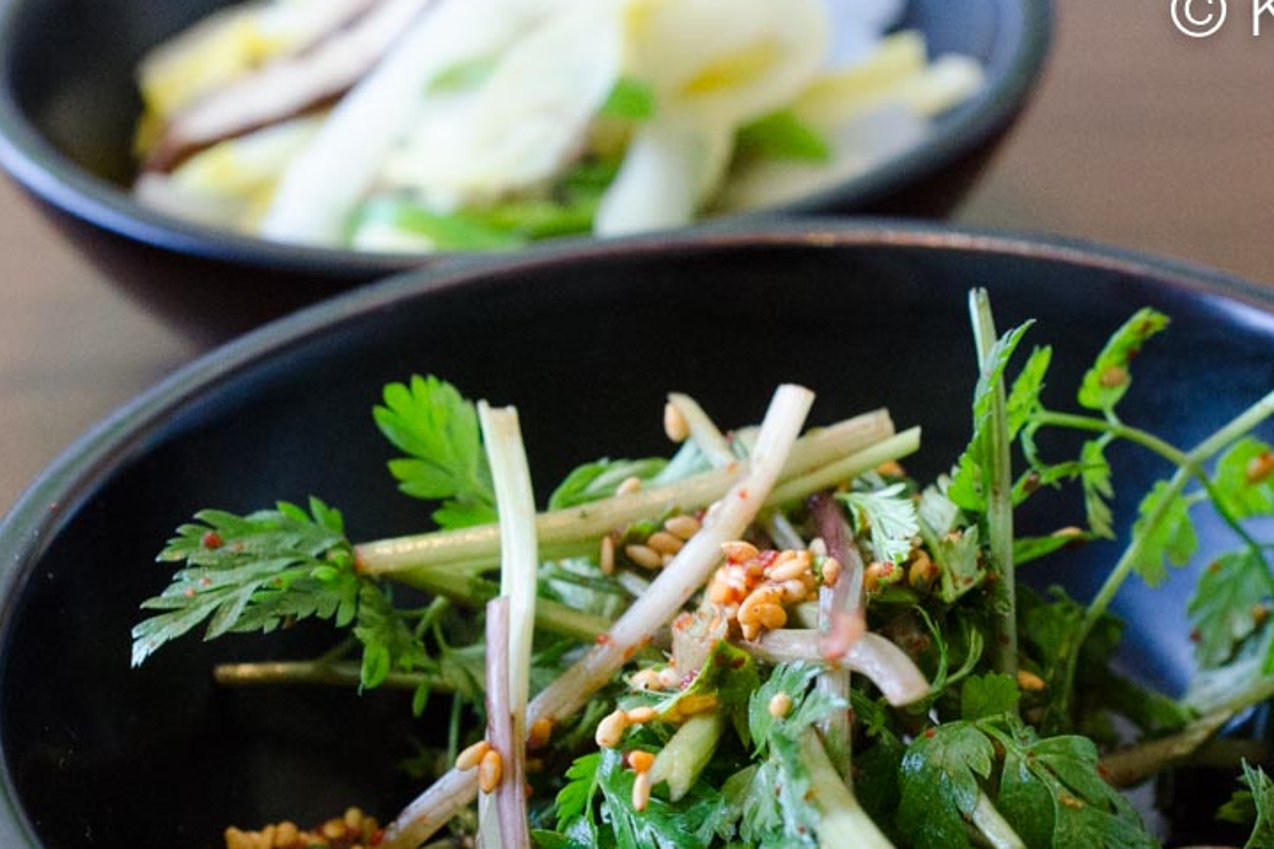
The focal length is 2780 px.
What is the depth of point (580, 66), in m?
0.389
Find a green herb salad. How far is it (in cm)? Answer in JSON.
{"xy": [794, 755], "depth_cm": 22.7}
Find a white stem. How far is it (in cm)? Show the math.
Position in the image: (683, 564)
Endpoints: (555, 718), (810, 394)
Size in pixels = √((810 − 555)² + (718 − 394)²) = 412 px
Actual size ≈ 3.8 cm
Distance = focal length × actual size ÷ size in pixels = 2780 × 3.8 ÷ 412 = 25.6 cm
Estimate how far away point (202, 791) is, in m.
0.267
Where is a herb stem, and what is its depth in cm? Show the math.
Position in the image: (628, 506)
Endpoints: (364, 573), (915, 433)
Size in pixels = √((915 − 364)² + (573 − 433)²) = 569 px
Actual size ≈ 5.4 cm
Distance = focal length × actual size ÷ size in pixels = 2780 × 5.4 ÷ 569 = 26.4 cm
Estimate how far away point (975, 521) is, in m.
0.255
